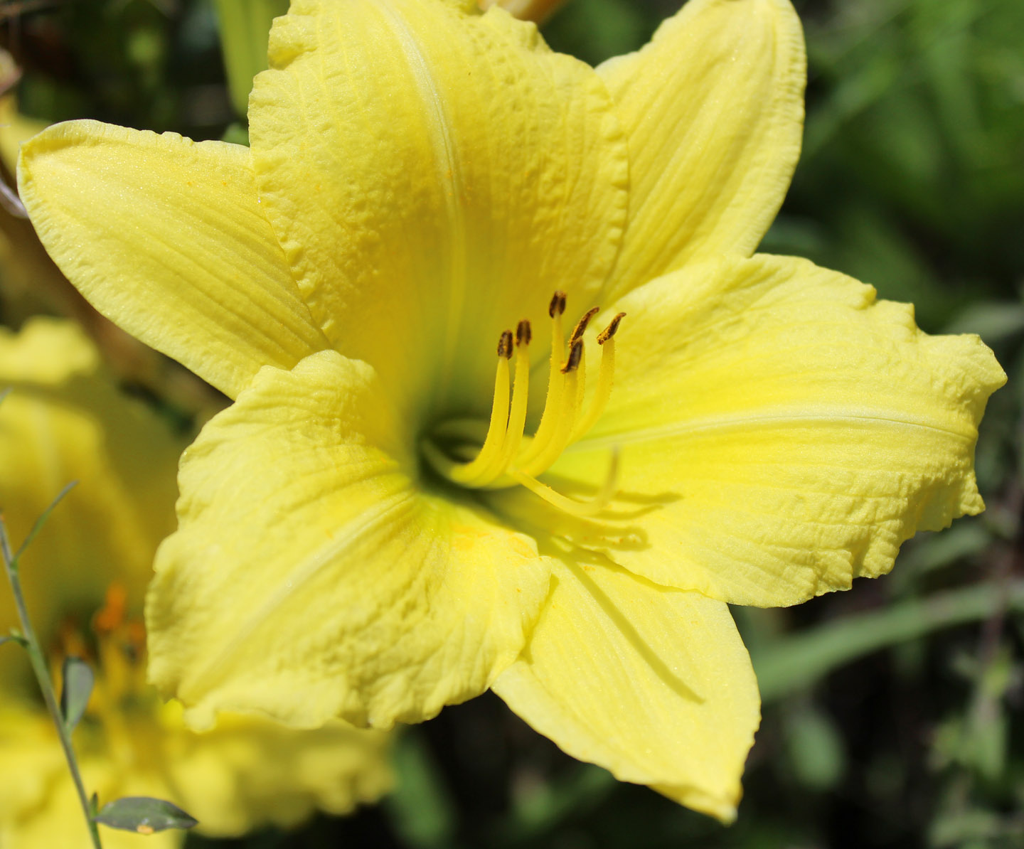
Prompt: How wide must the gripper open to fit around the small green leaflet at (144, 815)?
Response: 0.2 in

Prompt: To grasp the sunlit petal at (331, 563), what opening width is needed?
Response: 1.8 in

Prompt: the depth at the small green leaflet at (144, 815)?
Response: 7.3 in

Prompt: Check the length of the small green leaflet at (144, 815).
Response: 0.5 in

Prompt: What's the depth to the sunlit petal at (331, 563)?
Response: 7.2 in

